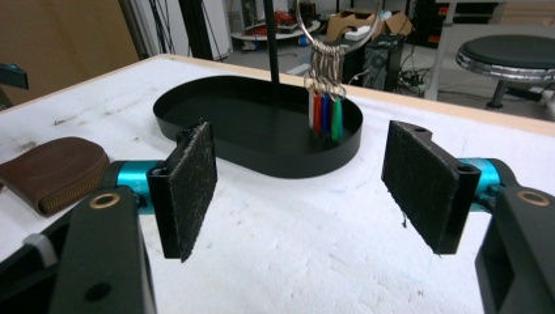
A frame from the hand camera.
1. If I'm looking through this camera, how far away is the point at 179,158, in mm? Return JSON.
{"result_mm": 81}
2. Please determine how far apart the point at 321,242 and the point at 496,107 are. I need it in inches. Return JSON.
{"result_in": 42.0}
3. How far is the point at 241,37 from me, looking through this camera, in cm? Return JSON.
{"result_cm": 277.8}
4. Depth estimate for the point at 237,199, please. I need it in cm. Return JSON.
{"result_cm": 27.4}
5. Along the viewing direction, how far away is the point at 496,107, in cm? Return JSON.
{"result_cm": 97.5}
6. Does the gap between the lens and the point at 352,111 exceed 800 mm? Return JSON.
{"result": false}
